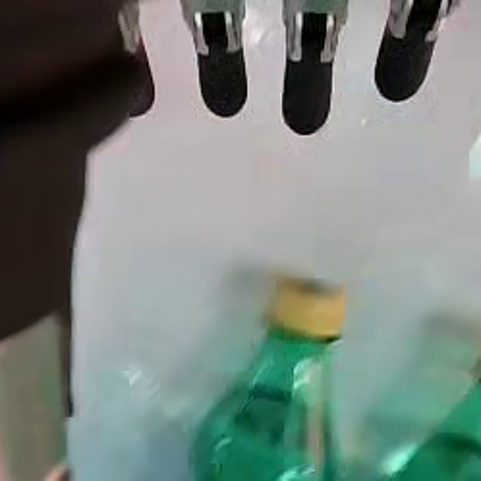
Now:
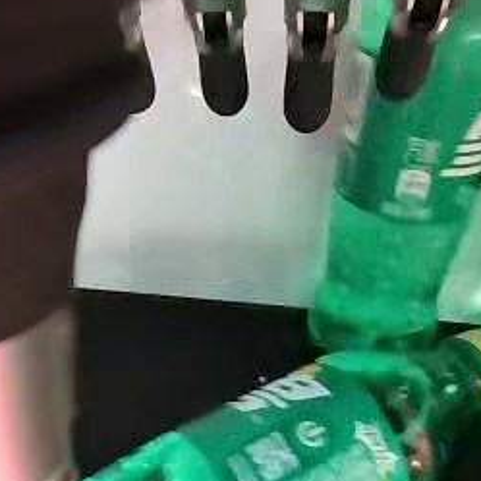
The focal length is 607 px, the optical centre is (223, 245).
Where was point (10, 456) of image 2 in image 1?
on the gripper
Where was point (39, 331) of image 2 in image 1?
on the gripper
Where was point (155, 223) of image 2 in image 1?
out of view
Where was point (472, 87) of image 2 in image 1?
out of view
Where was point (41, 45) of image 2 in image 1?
on the gripper
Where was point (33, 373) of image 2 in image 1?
on the gripper
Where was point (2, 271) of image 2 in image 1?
on the gripper
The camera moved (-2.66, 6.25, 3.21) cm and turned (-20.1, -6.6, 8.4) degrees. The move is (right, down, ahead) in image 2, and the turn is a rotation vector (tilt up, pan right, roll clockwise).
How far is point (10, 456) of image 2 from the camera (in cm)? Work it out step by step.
Match in image 1: it moves with the camera, so can't triangulate
Estimated depth ≈ 7.1 cm
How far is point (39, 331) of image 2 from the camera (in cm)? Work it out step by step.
Match in image 1: it moves with the camera, so can't triangulate
Estimated depth ≈ 6.8 cm
